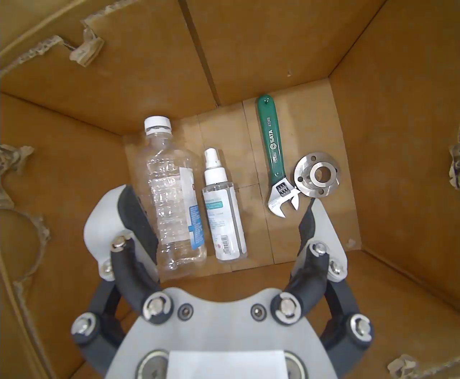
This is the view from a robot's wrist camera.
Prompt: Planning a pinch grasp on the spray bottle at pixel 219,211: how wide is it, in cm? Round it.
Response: 4 cm.

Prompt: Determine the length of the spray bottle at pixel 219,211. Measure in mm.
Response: 135 mm.

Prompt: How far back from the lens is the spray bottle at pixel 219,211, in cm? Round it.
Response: 20 cm.

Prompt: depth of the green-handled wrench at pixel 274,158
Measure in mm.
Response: 214 mm.

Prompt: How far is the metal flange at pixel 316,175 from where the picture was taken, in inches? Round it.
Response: 9 in.

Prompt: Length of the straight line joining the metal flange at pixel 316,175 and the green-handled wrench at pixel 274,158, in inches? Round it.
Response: 2 in.

